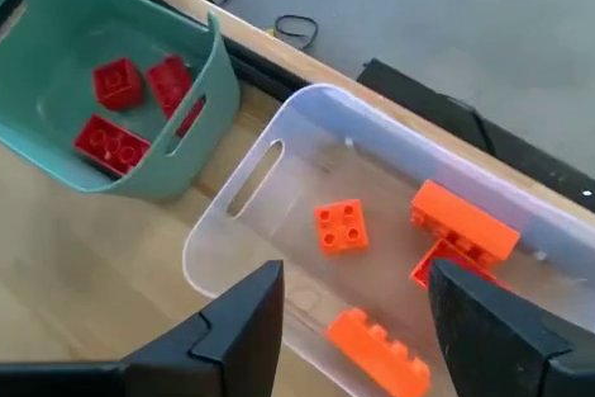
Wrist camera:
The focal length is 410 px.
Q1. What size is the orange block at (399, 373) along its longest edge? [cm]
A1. It comes to about 6.4 cm.

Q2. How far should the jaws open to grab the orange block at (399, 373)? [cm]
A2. Roughly 2.4 cm.

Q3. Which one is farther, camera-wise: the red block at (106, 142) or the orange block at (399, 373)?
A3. The farther one is the red block.

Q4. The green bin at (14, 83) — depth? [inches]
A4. It's about 13.6 in away.

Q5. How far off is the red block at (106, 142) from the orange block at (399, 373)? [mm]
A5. Around 274 mm, point to point.

